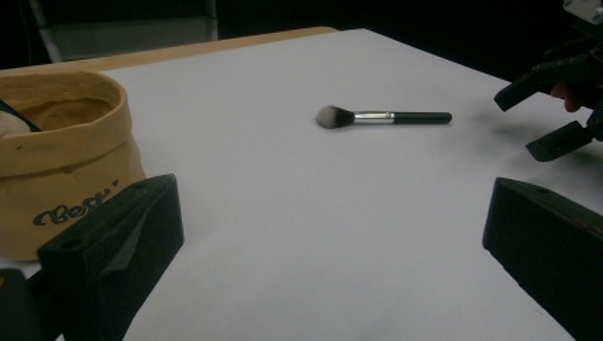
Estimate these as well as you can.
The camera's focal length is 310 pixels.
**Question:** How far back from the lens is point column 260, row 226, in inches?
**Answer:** It's about 7.9 in away.

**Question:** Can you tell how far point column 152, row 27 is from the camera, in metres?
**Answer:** The depth is 1.507 m.

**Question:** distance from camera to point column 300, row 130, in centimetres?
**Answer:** Roughly 29.8 cm.

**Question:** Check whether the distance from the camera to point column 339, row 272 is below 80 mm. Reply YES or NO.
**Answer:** NO.

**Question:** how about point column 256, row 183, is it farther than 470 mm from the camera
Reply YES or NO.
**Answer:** NO.

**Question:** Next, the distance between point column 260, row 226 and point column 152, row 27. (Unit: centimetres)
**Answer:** It's about 165.8 cm.

